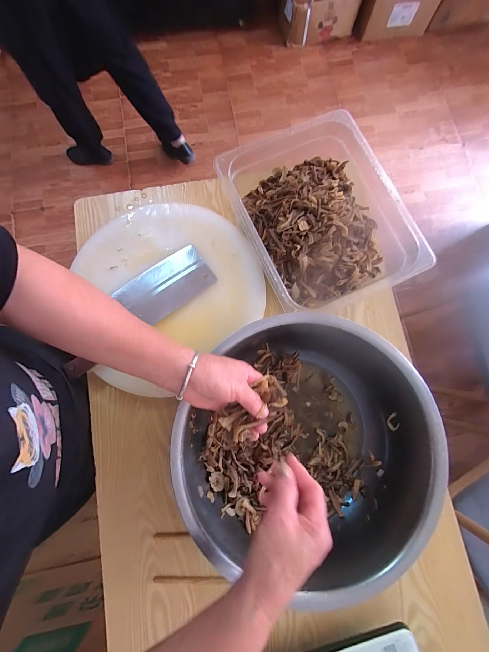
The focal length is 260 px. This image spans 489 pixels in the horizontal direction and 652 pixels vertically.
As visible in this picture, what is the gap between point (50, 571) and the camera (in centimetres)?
73.4

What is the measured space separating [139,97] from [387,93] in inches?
55.05

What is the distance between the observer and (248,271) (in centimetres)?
48.5

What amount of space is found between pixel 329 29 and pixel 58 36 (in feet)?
5.362

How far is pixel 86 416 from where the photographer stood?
1.529ft

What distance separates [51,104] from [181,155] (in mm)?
547

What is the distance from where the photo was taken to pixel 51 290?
0.865 ft

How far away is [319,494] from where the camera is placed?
297 millimetres

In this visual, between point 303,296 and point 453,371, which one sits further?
point 453,371

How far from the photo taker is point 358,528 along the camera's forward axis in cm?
39.1

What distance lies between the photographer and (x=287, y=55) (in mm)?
1506

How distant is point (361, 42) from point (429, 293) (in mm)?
1624

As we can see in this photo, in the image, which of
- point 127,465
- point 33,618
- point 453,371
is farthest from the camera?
point 453,371

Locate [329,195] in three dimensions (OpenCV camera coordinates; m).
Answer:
(0.150, -0.231, 0.457)

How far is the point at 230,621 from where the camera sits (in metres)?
0.225

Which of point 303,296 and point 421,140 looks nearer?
point 303,296

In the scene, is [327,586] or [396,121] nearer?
[327,586]

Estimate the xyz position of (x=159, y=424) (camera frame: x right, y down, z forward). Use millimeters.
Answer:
(-152, 176, 461)

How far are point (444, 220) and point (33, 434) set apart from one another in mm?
1742

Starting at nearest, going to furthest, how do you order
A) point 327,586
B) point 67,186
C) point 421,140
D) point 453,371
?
point 327,586 → point 453,371 → point 67,186 → point 421,140

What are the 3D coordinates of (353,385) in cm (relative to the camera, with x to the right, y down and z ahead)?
(19.3, 10.6, 45.9)

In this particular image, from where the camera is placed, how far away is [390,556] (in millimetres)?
342

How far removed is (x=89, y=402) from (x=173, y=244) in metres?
0.334
